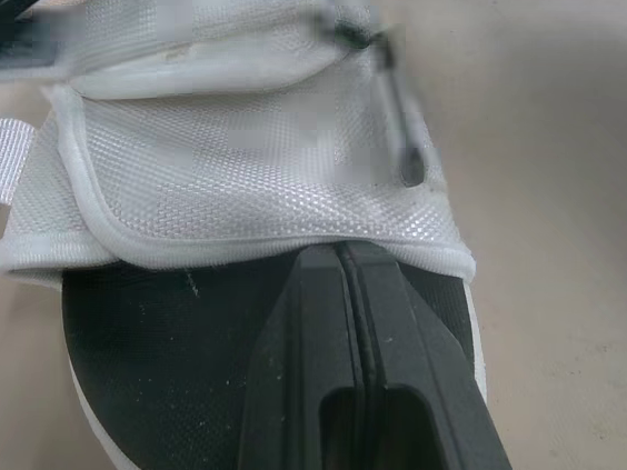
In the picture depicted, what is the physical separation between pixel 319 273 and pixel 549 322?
0.07 meters

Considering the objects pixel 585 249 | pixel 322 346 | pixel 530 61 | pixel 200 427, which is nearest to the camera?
pixel 322 346

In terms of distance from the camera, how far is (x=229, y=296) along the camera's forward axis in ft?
0.31

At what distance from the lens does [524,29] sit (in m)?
0.20

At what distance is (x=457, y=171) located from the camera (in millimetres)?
141

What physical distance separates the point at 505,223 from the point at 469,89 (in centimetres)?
7.2

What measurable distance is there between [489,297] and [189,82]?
0.10 m

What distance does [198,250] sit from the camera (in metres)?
0.10

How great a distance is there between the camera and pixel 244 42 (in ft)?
0.37

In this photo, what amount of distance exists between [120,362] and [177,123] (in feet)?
0.21

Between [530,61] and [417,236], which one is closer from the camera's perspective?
[417,236]

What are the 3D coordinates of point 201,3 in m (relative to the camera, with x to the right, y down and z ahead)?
(-0.030, -0.061, 0.114)

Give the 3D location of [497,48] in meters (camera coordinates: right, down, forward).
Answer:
(0.079, -0.081, 0.189)

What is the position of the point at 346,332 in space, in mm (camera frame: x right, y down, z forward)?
(5, 14, 62)

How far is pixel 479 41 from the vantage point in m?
0.20

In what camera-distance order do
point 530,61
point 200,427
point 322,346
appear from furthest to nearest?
point 530,61 → point 200,427 → point 322,346

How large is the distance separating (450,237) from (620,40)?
14.8cm

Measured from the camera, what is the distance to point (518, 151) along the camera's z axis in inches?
5.69

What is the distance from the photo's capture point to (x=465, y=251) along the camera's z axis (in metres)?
0.10

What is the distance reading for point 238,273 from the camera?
9.6 centimetres

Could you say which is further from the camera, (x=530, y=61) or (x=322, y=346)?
(x=530, y=61)

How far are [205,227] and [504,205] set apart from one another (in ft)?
0.28

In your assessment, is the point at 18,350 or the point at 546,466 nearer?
the point at 546,466
